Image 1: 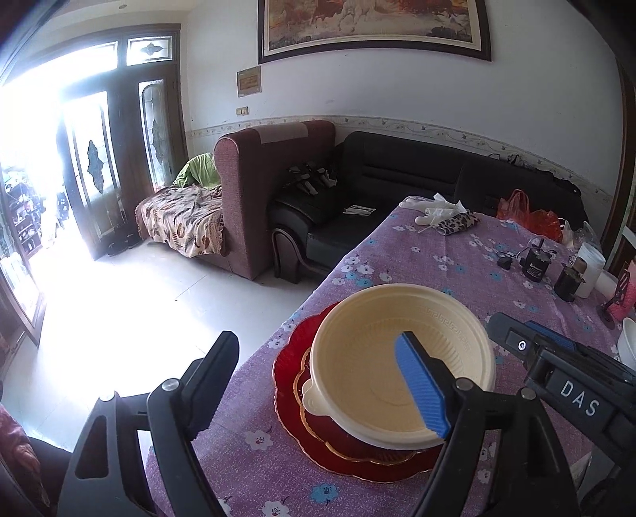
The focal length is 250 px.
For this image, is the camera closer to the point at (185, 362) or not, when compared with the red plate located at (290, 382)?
no
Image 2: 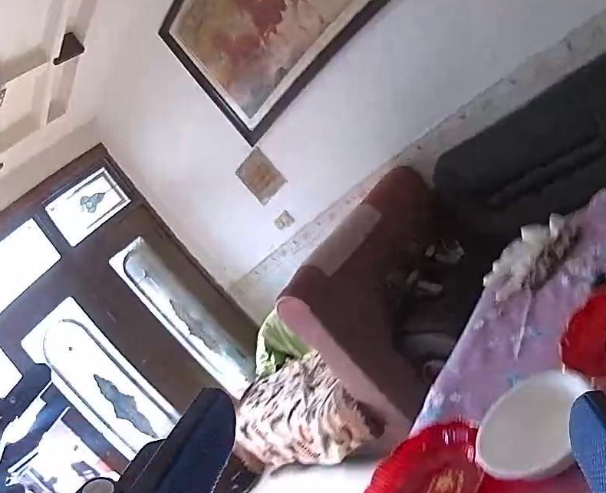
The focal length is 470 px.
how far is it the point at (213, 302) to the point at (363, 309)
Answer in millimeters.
approx. 2198 millimeters
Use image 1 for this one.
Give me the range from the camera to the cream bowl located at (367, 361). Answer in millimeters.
approx. 189 millimeters
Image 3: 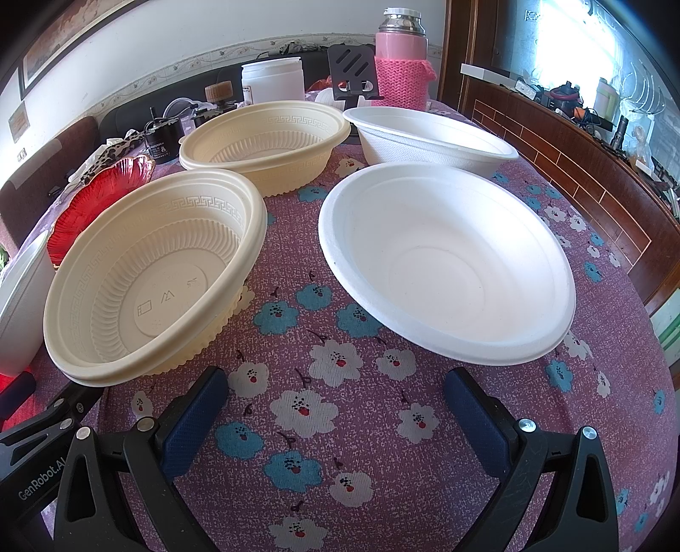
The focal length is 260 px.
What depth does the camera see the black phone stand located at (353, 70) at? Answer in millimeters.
approx. 225 millimeters
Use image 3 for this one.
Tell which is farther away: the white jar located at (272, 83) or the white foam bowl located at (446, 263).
the white jar
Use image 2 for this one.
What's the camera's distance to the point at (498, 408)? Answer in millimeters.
approx. 528 millimeters
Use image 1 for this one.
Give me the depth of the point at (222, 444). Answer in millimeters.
approx. 175 millimeters
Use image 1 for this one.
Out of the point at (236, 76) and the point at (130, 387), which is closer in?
the point at (130, 387)
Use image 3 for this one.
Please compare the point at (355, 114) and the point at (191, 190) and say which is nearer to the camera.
the point at (191, 190)
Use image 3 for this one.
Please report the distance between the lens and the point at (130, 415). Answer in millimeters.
approx. 94 millimeters
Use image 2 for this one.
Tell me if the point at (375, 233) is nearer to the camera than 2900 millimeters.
yes
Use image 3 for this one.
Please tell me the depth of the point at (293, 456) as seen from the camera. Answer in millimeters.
approx. 92 millimeters
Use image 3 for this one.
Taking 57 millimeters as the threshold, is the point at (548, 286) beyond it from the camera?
yes
